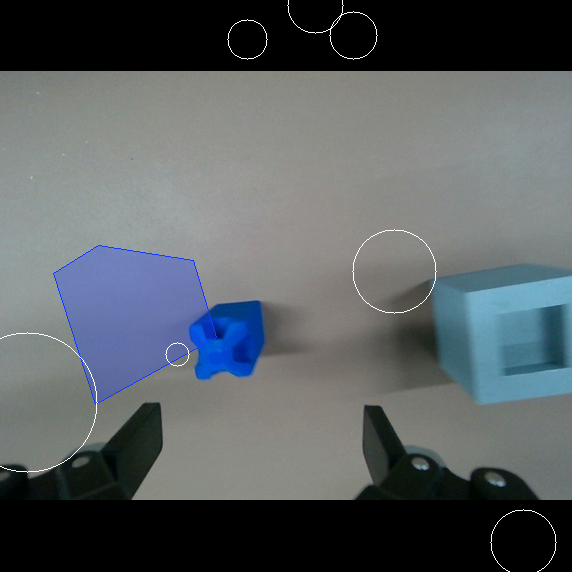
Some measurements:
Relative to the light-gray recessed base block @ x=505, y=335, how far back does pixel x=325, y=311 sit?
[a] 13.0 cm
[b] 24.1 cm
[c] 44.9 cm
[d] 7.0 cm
[d]

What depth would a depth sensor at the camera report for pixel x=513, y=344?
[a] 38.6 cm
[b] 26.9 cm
[b]

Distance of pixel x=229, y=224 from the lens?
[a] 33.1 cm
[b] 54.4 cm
[a]

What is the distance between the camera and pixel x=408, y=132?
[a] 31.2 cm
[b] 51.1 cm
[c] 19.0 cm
[a]

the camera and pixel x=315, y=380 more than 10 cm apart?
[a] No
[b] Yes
[b]

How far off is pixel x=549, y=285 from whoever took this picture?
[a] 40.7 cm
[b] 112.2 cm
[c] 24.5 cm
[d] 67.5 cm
[c]

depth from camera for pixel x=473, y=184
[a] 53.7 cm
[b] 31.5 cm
[b]

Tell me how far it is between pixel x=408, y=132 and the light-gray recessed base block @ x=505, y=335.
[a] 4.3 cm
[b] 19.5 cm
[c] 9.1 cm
[b]

